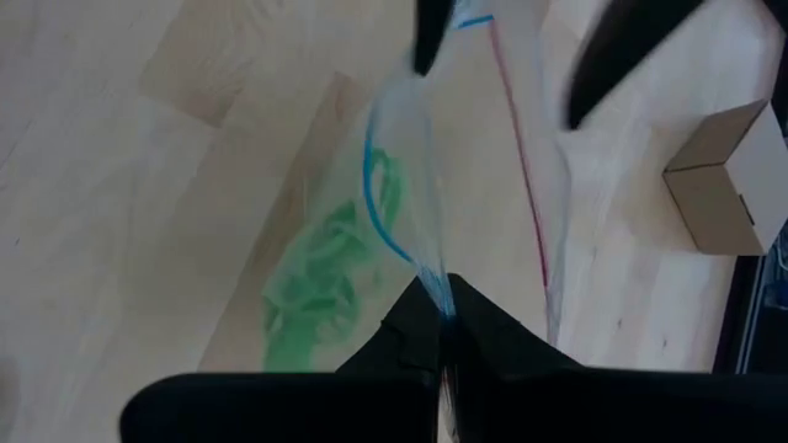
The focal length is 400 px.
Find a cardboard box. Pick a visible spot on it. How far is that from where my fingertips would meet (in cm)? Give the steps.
Where the fingertips would meet: pixel (436, 292), depth ≈ 10.9 cm
Cardboard box: pixel (727, 172), depth ≈ 33.7 cm
Forward = object depth - fingertip depth = 33.7 - 10.9 = 22.8 cm
Right of the fingertips ≈ 26.9 cm
Down from the fingertips ≈ -6.2 cm
Total distance = √(forward² + right² + down²) = √(22.8² + 26.9² + (-6.2)²) = 35.8 cm
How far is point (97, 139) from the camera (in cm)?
19.2
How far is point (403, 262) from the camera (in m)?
0.258
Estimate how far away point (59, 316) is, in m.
0.184
